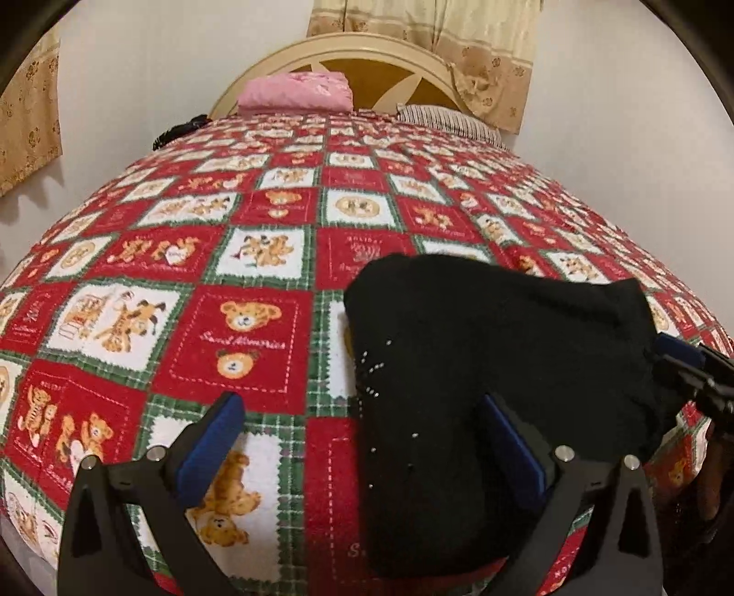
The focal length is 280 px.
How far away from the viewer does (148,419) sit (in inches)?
4.43

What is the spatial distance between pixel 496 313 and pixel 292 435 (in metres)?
0.127

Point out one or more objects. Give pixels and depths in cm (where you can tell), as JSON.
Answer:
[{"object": "bed", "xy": [257, 294], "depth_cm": 19.2}, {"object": "pink pillow", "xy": [298, 90], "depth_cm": 99.0}, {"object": "cream arched headboard", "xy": [367, 51]}, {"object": "striped pillow", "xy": [454, 122], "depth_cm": 117.8}, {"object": "pale walls", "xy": [152, 55]}, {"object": "black pants", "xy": [496, 367], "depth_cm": 12.8}]

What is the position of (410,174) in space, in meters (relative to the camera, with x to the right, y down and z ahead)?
(0.087, -0.232, 0.427)

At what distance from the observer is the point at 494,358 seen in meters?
0.131

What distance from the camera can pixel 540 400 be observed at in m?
0.117

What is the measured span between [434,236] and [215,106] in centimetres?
180.8

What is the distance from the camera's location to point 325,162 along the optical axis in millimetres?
409

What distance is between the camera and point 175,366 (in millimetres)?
140

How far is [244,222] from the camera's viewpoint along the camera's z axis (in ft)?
0.867

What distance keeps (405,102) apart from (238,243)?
1.671m

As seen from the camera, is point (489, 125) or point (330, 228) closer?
point (330, 228)

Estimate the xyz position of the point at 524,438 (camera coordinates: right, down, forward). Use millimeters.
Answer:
(54, 41, 74)

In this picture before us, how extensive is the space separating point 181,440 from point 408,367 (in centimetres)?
9.5

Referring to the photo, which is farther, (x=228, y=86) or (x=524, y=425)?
(x=228, y=86)

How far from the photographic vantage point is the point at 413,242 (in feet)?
0.889

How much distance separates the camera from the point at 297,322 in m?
0.177

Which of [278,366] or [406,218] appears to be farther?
[406,218]
